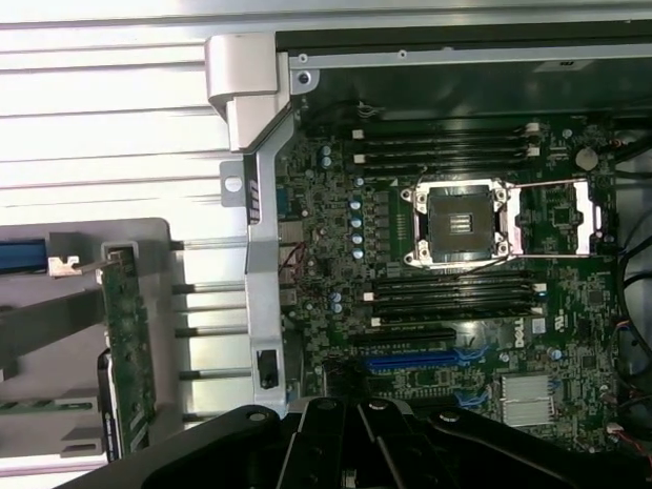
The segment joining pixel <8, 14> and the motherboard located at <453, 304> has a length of 46.6 centimeters.
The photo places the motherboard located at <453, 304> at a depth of 36.0 centimeters.
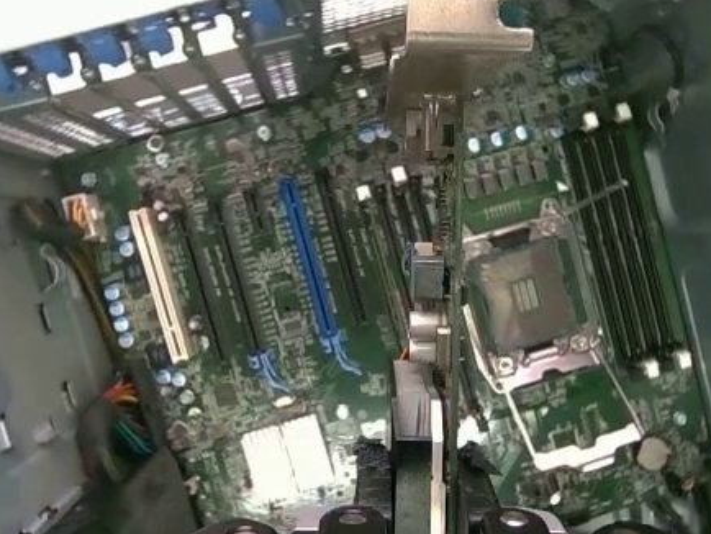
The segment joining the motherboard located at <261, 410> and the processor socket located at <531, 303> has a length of 16.7 centimeters.
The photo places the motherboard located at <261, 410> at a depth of 37.0 centimeters.
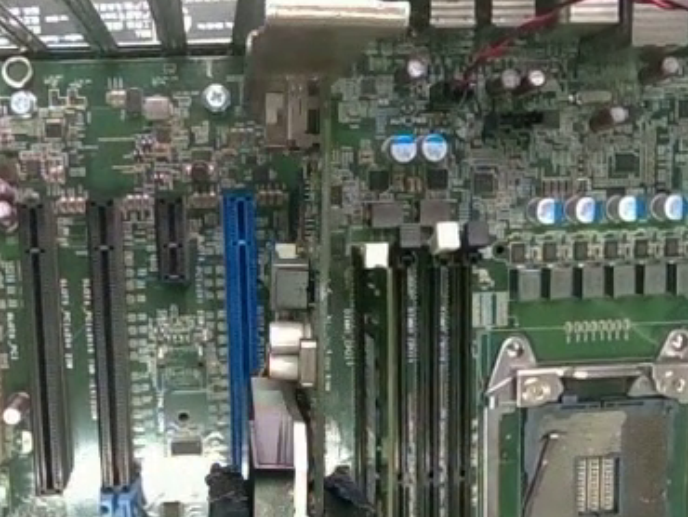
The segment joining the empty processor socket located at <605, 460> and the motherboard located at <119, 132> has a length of 18.9 centimeters.
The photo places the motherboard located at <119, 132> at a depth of 21.6 centimeters.
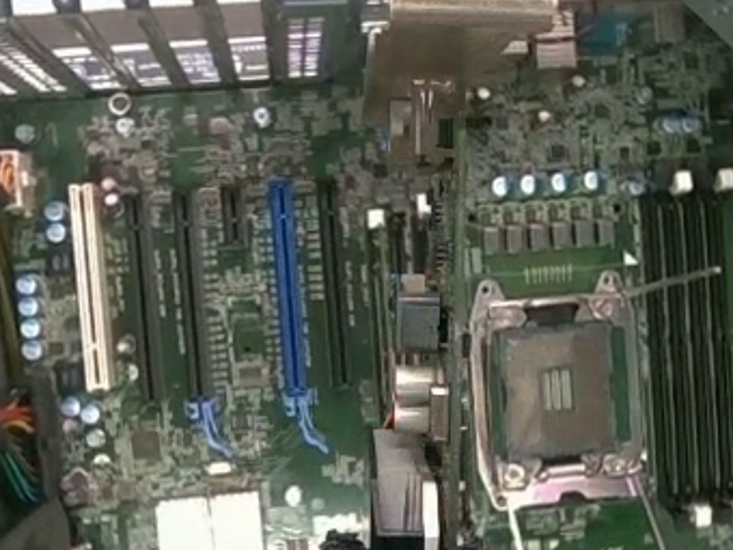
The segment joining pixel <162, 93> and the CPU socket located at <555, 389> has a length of 21.4 centimeters.
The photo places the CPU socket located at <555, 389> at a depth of 37.6 centimeters.
